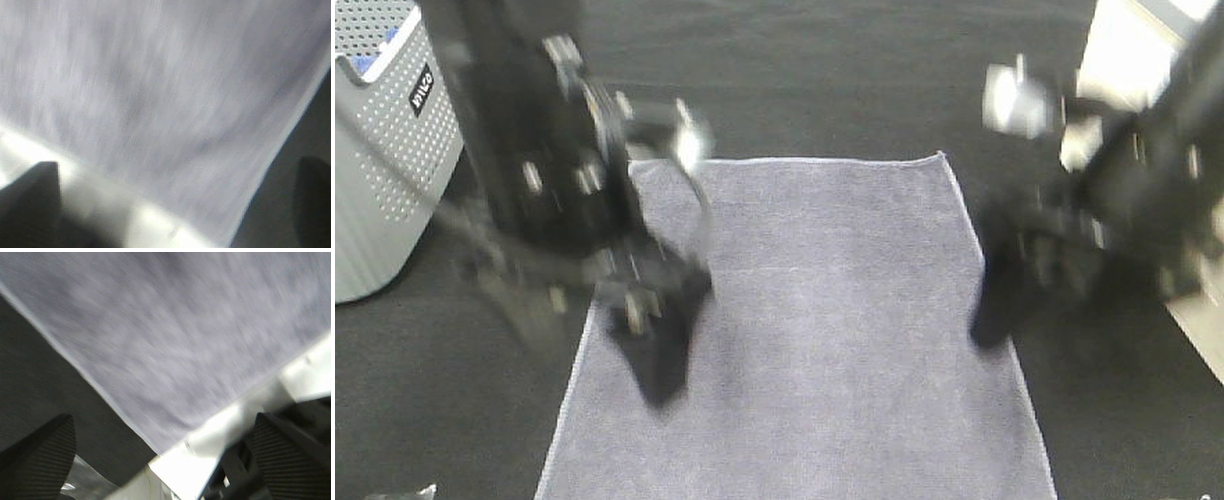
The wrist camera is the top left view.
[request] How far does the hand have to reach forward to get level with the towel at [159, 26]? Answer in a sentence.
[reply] The forward offset of the towel at [159, 26] from the gripper's fingertips along the tool axis is 5.4 inches.
